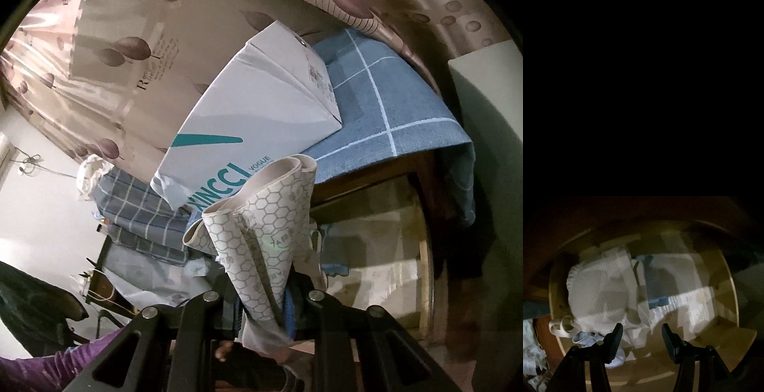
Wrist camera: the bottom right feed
1. At what distance from the camera does the surface at 617,233 appear (cm)? Digits only.
16.7
2. At what distance from the camera does the light blue garment located at 587,339 appear (cm)? Digits only.
13.7
3. At what distance from the camera does the surface at 645,335 appear (cm)? Digits only.
17.0
4. At what distance from the camera does the surface at 568,330 appear (cm)? Digits only.
12.7
5. At what distance from the camera does the surface at 606,265 appear (cm)? Digits only.
11.0
